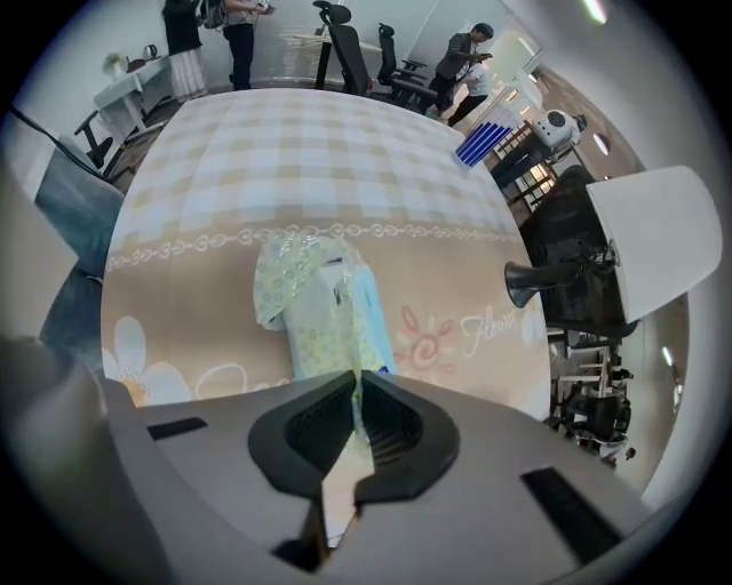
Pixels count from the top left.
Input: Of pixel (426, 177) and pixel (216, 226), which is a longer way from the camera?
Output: pixel (426, 177)
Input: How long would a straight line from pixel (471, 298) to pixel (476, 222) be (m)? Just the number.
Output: 0.165
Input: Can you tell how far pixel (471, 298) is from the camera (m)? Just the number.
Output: 0.241
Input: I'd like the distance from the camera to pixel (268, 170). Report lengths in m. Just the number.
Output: 0.184
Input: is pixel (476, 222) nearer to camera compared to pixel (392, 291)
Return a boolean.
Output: false
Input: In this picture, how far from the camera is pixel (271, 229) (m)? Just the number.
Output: 0.172
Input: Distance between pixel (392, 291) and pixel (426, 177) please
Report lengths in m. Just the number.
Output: 0.235
